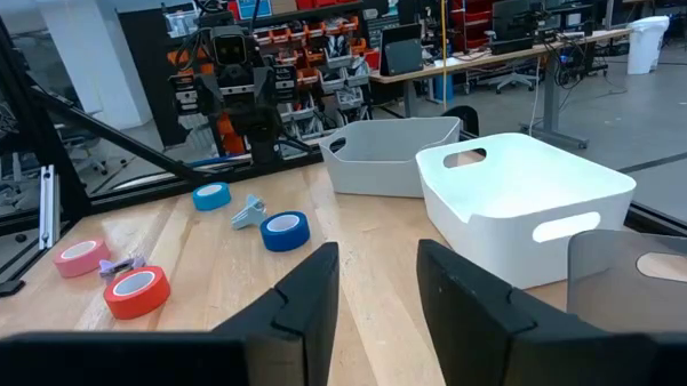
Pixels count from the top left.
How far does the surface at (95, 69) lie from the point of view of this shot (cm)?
Around 439.6 cm.

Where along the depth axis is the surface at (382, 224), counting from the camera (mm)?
Around 474 mm.

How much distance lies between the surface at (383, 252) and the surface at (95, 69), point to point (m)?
Around 5.239 m.

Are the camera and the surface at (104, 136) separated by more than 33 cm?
Yes.

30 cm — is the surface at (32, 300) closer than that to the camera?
No.

